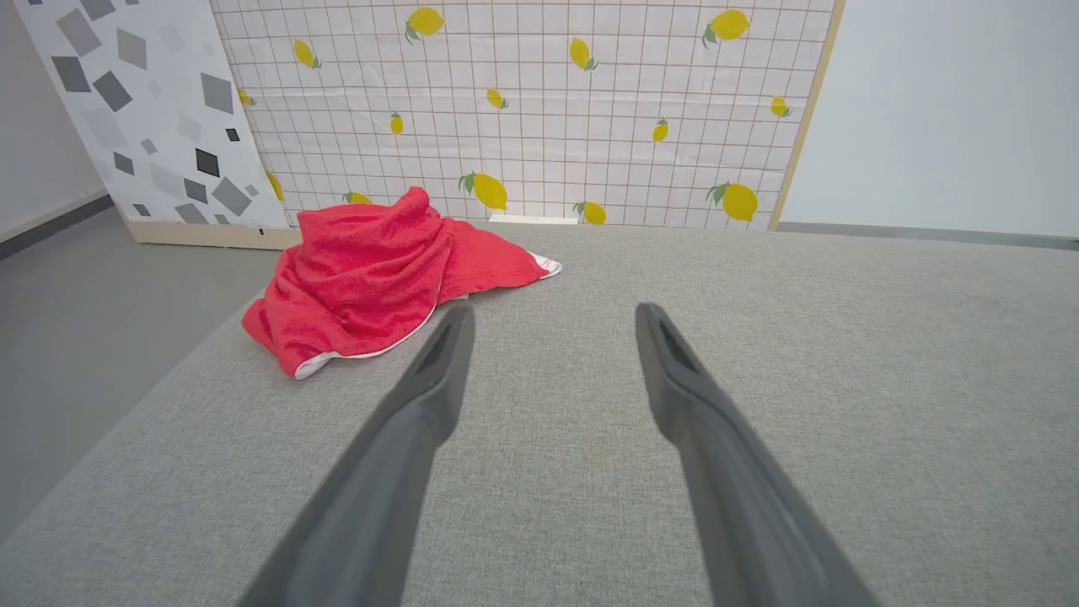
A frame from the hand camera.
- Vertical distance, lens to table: 8.8 inches
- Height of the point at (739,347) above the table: 0.0 inches
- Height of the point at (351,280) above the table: 1.9 inches
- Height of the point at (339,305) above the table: 1.2 inches
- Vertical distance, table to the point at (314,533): 6.5 inches
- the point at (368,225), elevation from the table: 2.9 inches
